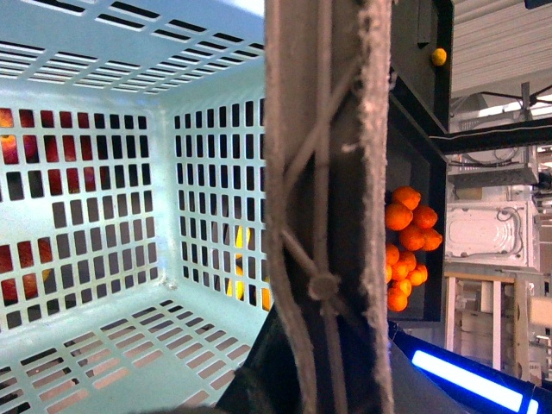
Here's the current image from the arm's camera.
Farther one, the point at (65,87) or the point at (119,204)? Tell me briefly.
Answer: The farther one is the point at (119,204).
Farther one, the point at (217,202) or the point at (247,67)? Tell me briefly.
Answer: The farther one is the point at (217,202).
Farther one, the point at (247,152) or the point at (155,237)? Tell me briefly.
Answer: The farther one is the point at (155,237).
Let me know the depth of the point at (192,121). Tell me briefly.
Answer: Close to 317 mm.
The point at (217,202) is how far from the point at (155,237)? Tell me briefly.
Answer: About 83 mm.
